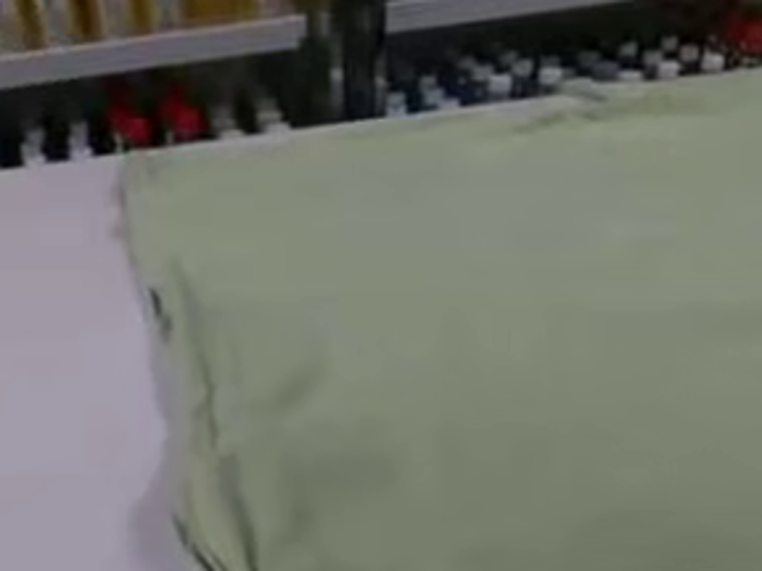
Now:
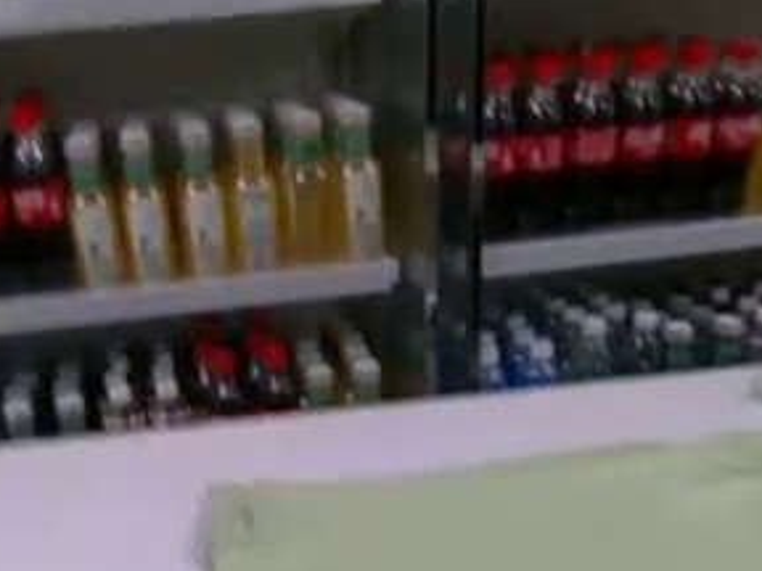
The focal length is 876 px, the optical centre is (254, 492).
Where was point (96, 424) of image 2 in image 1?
hidden
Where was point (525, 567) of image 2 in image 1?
[355, 255]
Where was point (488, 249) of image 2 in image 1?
[392, 2]
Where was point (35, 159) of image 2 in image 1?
out of view
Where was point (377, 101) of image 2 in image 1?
out of view
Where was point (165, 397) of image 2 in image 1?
hidden
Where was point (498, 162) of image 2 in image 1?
out of view
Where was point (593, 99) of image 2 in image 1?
out of view
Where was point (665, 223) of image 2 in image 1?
out of view
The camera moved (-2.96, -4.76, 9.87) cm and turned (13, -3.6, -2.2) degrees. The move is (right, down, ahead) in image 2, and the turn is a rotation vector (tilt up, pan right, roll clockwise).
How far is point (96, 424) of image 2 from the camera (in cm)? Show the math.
In image 1: hidden, so can't triangulate
Estimated depth ≈ 127.3 cm
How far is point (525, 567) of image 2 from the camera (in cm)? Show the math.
In image 1: (355, 255)
Lens distortion: small
With the camera's turn undone = (355, 255) rotated by (-13, 3.6, 2.2) degrees = (412, 463)
Shift in x = 412 − 525 = -113 px
Pixels from centre = 412 − 254 = 158 px
Depth = (focal length × move right − pixels from centre × move ahead) ÷ shift = (876 × (-2.96) − 158 × 9.87) ÷ (-113) = (-2592.96 − 1559.46) ÷ (-113) = -4152.42 ÷ (-113) = 36.7 cm
